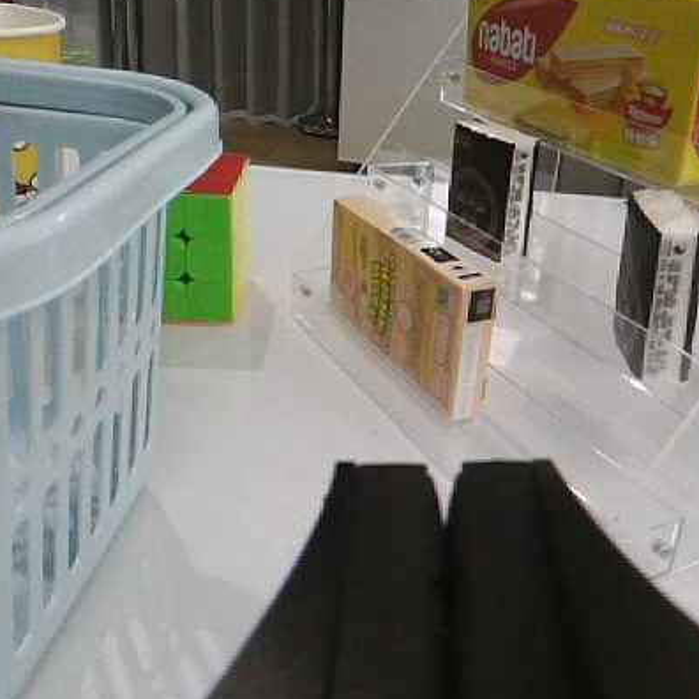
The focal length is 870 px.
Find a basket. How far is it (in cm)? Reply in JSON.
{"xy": [32, 435], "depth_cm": 26.5}
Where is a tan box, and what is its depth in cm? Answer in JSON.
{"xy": [424, 304], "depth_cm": 48.3}
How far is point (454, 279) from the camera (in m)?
0.457
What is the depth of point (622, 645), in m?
0.075
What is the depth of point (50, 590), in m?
0.309
